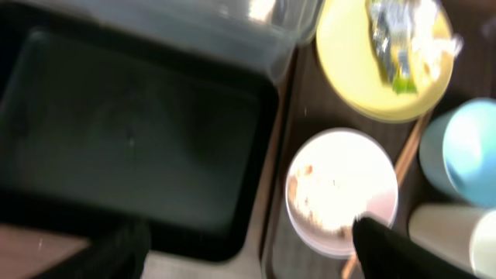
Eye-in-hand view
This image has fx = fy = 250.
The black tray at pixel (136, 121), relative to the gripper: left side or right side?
left

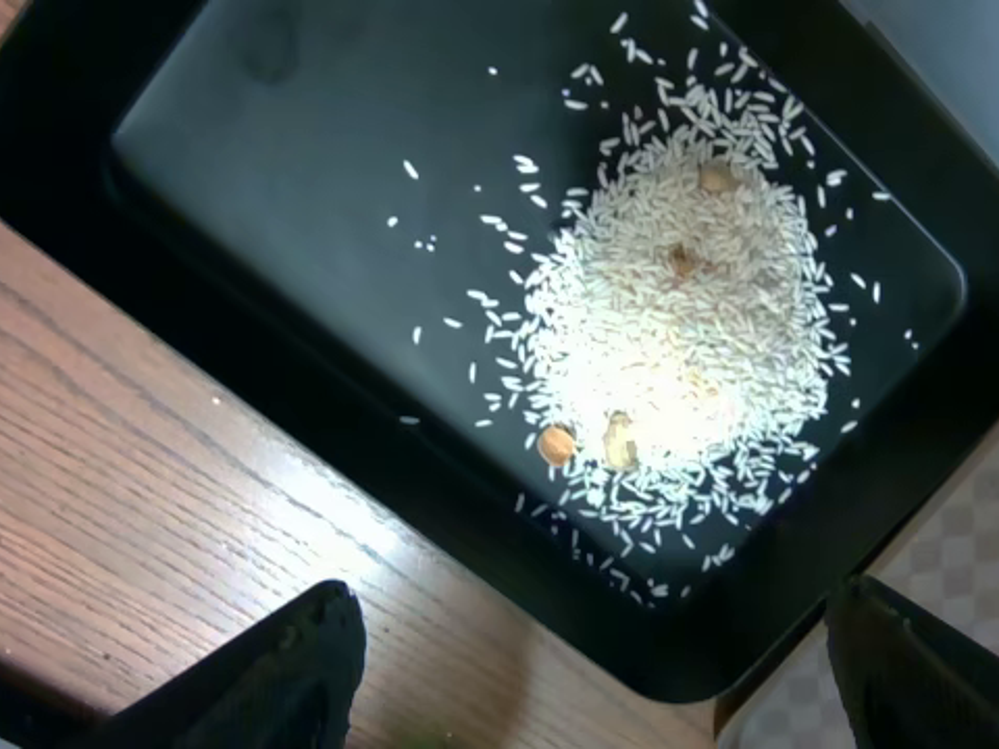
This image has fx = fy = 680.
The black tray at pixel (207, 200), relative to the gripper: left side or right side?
left

